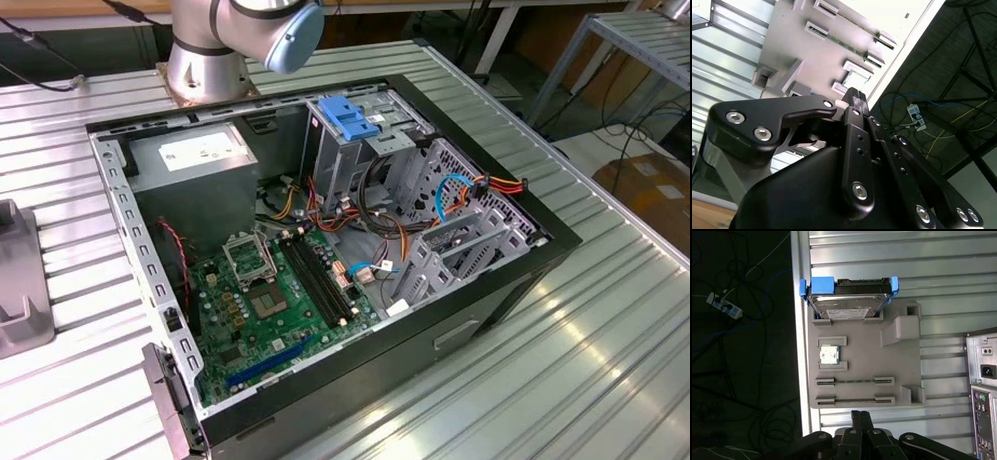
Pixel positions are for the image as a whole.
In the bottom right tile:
Tell me how wide the white power strip at (725, 306) is. [centimeters] Number only. -> 7.2
Camera distance of the white power strip at (725, 306)? [centimeters] Number only. -> 117.9
Give an estimate of the overall length of the white power strip at (725, 306). [centimeters] Number only. -> 24.2
What is the distance between the camera and the grey fixture plate at (863, 350)? [centimeters] Number only. -> 36.7
What is the distance between the disk at (849, 302) and the ribbed metal table at (882, 255), measured point to point? [centimeters] Number only. -> 20.6
What's the z-distance of the small square chip at (830, 355) from the camera? [centimeters] Number only. -> 35.4
Kindly provide the distance between the grey fixture plate at (863, 350) and the white power strip at (725, 306). [centimeters] Number only. -> 116.4
